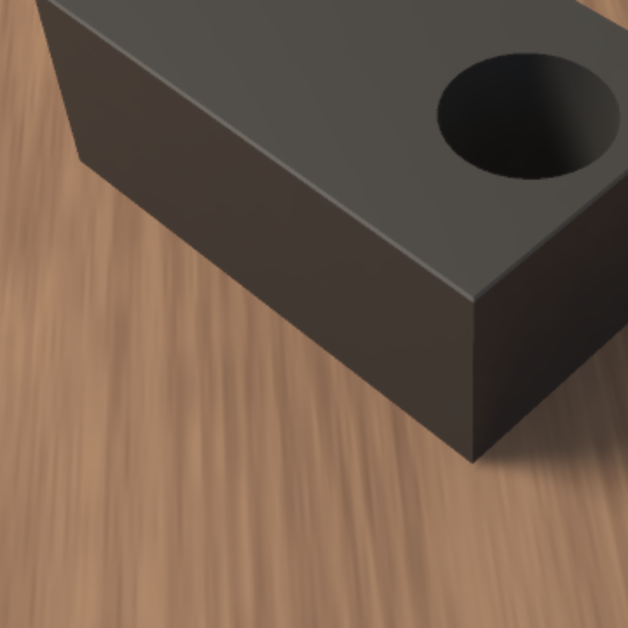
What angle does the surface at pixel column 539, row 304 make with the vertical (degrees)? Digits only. 0
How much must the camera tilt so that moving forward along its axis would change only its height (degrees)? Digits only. 40
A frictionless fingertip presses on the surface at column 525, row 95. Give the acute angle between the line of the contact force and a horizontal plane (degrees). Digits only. 0
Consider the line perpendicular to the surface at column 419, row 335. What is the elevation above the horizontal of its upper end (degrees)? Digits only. 0
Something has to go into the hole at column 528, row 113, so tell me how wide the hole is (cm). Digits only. 3
